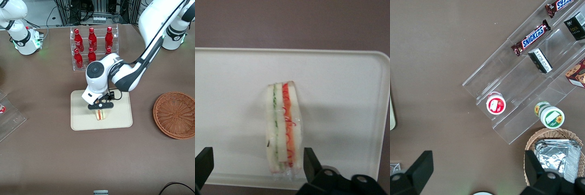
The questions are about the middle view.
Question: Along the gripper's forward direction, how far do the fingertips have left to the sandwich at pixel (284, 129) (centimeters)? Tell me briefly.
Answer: I'd say 5.8cm.

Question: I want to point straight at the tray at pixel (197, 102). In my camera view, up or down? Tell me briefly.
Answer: Nudge it up.

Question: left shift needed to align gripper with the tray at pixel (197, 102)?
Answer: yes

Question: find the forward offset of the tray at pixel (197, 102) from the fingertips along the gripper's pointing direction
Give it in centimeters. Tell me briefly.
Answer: Looks like 14.3cm.

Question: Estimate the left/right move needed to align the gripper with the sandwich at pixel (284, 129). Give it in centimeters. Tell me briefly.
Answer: Roughly 3.0cm right for the sandwich at pixel (284, 129).

